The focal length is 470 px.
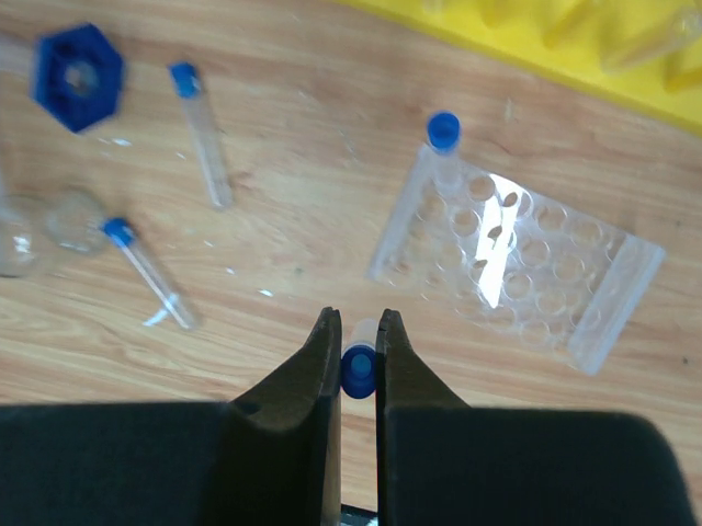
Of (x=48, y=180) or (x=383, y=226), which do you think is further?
(x=48, y=180)

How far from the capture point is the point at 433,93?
25.5cm

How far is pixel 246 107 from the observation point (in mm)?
275

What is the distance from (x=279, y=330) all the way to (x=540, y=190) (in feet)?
0.585

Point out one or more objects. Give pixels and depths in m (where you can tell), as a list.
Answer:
- blue lid (80, 77): 0.260 m
- clear tube rack (517, 258)
- blue cap (359, 370)

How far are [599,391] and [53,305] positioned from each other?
0.356m

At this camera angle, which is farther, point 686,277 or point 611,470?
point 686,277

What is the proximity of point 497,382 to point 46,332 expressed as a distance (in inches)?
11.85

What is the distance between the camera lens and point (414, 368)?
0.309 feet

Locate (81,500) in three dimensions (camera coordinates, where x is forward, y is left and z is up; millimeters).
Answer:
(31, 17, -15)

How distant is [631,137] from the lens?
0.241 metres

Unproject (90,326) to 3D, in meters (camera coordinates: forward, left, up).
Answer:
(0.326, 0.172, -0.042)

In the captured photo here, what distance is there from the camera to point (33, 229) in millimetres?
264

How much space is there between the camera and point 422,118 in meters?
0.259

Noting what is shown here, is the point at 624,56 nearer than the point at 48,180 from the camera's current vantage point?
Yes

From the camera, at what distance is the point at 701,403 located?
0.265m

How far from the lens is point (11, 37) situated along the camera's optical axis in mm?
291

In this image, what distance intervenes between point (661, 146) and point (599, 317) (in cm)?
10.0
